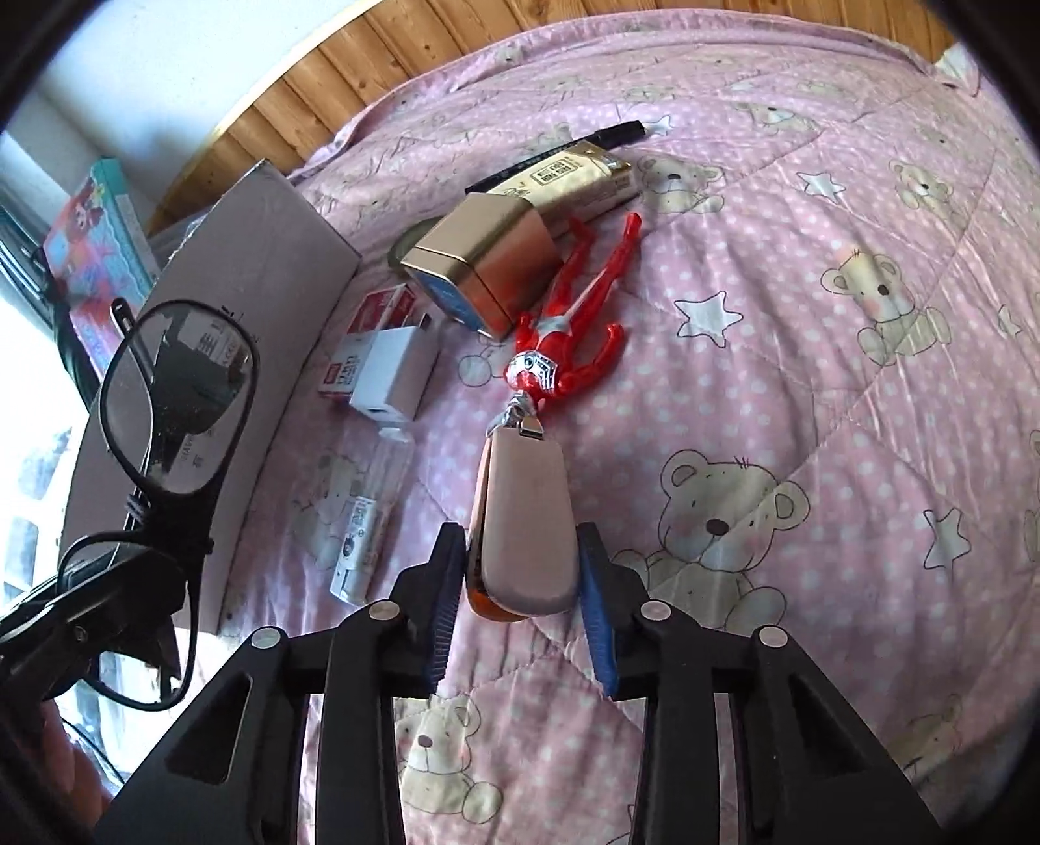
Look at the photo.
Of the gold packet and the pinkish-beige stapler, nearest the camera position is the pinkish-beige stapler.
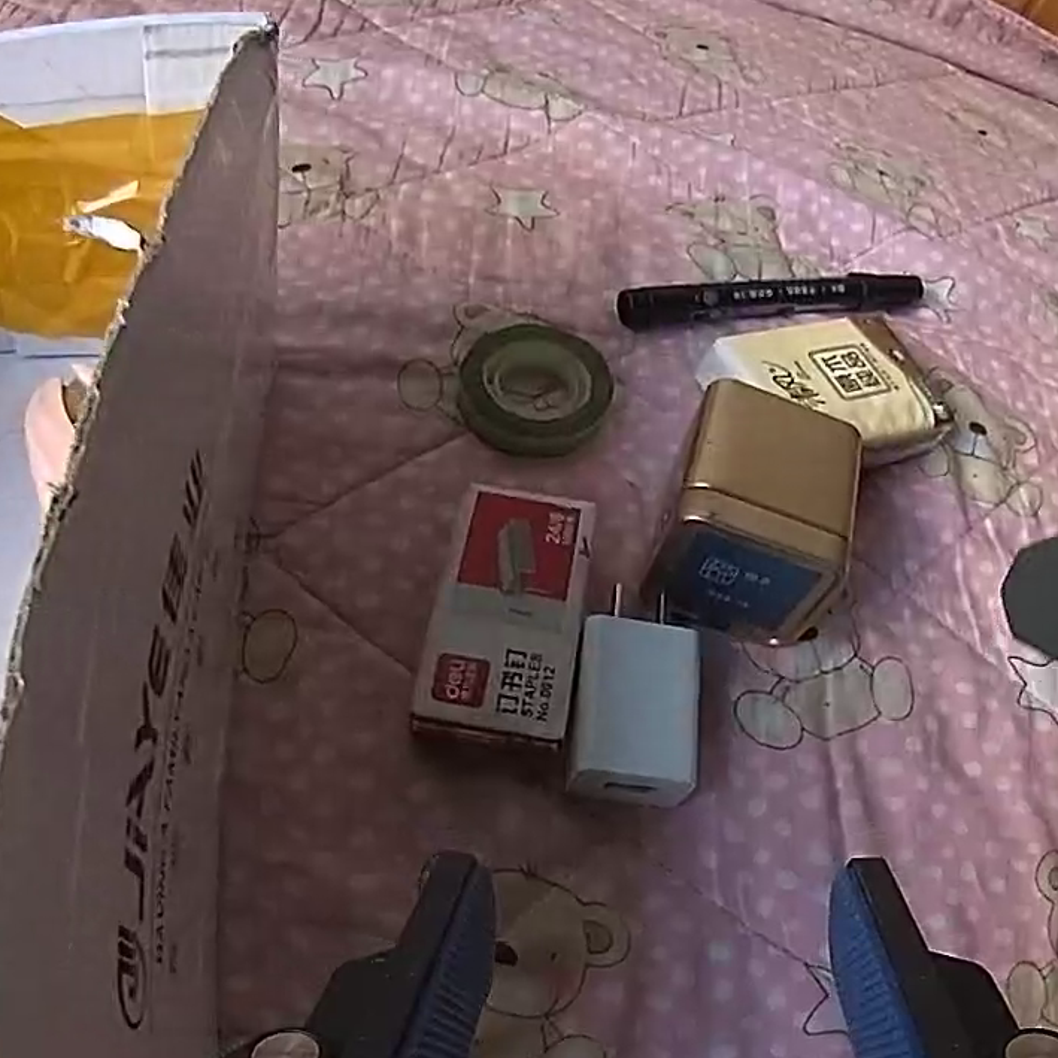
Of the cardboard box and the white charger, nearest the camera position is the cardboard box.
